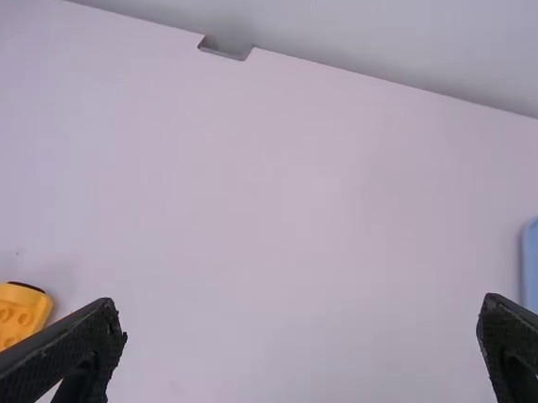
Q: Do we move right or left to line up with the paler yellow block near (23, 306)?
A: left
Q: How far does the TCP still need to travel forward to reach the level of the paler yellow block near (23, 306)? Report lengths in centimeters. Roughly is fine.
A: 12
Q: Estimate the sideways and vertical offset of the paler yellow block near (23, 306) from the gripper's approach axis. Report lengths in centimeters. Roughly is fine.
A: left by 19, down by 12
